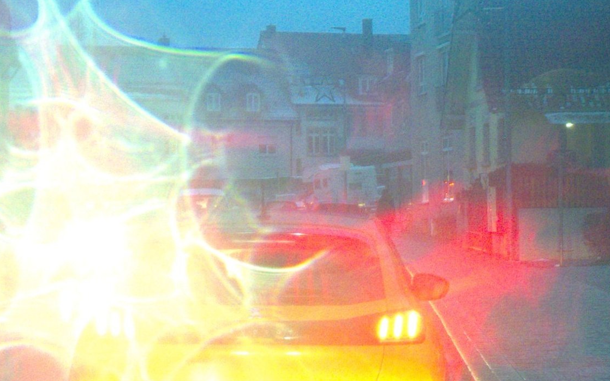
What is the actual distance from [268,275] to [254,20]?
1.10 meters

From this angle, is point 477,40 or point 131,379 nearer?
point 131,379

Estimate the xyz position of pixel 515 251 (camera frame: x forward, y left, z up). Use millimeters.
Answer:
(45821, -5171, -1493)

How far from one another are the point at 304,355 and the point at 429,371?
0.54 m

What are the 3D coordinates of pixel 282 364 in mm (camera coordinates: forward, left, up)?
(7671, 94, -710)

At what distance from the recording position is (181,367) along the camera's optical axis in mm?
7699

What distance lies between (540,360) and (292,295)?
9466 mm

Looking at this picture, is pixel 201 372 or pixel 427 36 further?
pixel 427 36

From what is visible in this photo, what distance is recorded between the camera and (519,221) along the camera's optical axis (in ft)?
138

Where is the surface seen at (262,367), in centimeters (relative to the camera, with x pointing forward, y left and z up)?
(765, 18, -72)

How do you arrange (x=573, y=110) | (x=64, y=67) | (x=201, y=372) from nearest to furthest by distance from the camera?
(x=201, y=372), (x=64, y=67), (x=573, y=110)

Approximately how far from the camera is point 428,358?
7.81m

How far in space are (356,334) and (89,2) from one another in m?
41.7

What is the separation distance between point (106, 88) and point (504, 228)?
12393mm

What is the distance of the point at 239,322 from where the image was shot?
769 cm

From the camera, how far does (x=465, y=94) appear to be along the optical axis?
59.8 meters

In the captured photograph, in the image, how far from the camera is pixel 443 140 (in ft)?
236

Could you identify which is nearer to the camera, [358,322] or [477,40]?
[358,322]

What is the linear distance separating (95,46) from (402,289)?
136ft

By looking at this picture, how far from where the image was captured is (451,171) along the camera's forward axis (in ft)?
233

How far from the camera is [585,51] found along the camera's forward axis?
54.3 metres

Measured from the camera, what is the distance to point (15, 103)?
49.9m

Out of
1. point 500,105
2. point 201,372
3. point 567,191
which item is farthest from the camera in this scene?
point 500,105
